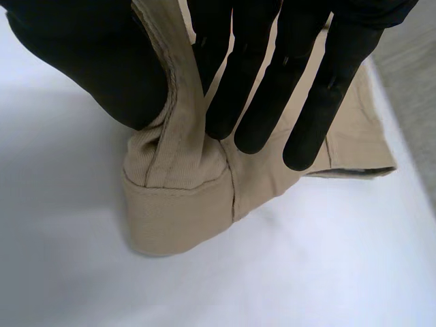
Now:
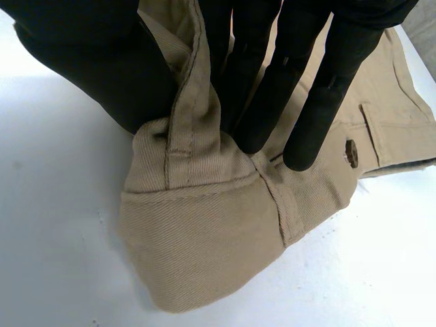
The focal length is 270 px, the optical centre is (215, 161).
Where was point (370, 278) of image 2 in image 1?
out of view
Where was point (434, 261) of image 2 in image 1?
[334, 315]
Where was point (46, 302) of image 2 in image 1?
out of view
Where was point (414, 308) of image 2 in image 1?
out of view
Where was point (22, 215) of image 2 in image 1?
out of view
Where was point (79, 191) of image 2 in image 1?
out of view
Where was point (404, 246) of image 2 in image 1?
[301, 300]
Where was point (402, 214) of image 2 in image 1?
[308, 262]
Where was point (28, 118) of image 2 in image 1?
out of view
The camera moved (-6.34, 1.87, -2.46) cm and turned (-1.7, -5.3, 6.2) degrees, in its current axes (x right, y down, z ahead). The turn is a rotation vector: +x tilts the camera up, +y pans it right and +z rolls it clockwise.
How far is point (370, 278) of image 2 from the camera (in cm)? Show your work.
Match in image 1: out of view, so can't triangulate
Depth by eye ≈ 18.3 cm
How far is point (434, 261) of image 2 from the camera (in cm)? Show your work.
Match in image 1: (334, 315)
Lens distortion: small
Corrected for the turn = (334, 315) rotated by (1.7, 5.3, -6.2) degrees = (379, 296)
Parallax in x = 379 − 434 = -55 px
Pixels from centre = 379 − 215 = 164 px
Depth = (focal length × move right − pixels from centre × move ahead) / parallax = (270 × (-6.34) − 164 × (-2.46)) / (-55) = (-1711.8 − (-403.44)) / (-55) = -1308.36 / (-55) = 23.8 cm
